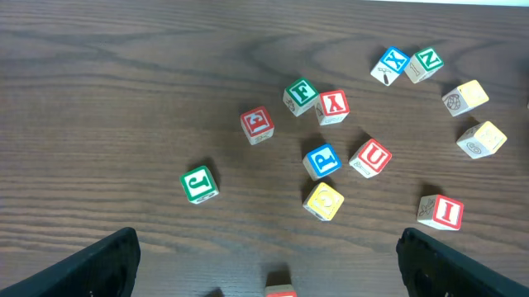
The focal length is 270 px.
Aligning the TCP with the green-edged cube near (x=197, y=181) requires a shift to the left.
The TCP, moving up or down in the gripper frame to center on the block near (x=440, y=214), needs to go 11.6 cm down.
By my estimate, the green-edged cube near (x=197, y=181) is 28.4 cm from the camera.
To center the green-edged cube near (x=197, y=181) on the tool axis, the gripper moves 7.3 cm left and 8.3 cm down.
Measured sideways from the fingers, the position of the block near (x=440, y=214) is 18.6 cm right.
